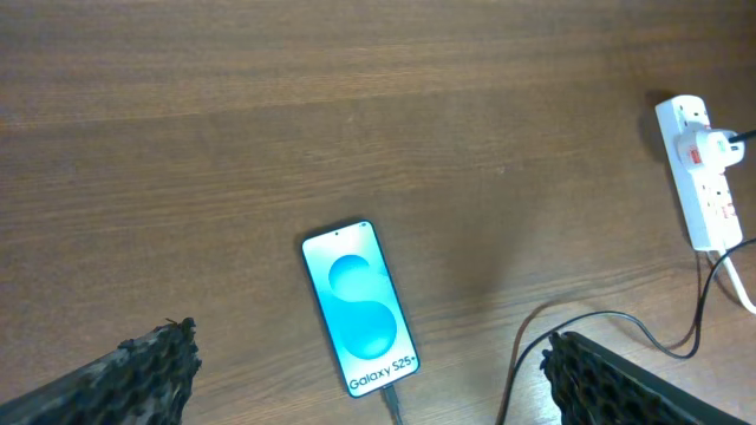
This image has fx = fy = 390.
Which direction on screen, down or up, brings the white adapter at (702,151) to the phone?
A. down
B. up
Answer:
A
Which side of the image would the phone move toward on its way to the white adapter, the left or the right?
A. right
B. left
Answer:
A
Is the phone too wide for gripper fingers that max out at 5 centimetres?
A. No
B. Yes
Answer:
B
